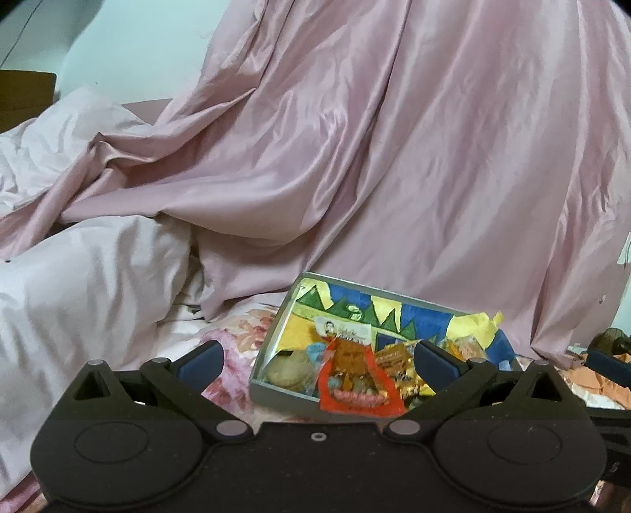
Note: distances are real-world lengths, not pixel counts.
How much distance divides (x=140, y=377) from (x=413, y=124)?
607 millimetres

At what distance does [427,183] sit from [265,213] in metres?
0.349

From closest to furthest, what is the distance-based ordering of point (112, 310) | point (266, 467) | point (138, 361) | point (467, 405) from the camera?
point (266, 467), point (467, 405), point (112, 310), point (138, 361)

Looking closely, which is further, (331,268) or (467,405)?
(331,268)

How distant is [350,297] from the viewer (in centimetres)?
47.1

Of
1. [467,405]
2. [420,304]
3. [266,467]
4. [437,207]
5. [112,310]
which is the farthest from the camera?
[437,207]

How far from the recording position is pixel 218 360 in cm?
12.4

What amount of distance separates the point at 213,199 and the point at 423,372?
298 millimetres

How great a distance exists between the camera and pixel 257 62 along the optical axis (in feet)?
1.243

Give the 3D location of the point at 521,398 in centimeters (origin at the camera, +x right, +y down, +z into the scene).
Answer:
(5.6, 3.5, 6.1)

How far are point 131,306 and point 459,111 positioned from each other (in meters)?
0.652

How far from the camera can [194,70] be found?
22.88 inches

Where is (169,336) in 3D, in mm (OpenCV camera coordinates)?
(-207, 89, 365)

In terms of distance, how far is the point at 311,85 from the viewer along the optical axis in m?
0.444

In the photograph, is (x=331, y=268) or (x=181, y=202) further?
(x=331, y=268)

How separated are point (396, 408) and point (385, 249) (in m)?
0.380

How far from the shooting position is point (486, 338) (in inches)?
16.81

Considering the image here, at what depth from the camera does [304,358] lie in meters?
0.295

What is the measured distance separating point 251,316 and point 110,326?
0.194 metres

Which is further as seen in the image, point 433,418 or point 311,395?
point 311,395

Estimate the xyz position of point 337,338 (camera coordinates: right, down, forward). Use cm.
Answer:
(2.2, 7.8, 34.0)

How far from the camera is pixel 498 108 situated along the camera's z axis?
0.437m

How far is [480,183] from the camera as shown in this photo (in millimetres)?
487
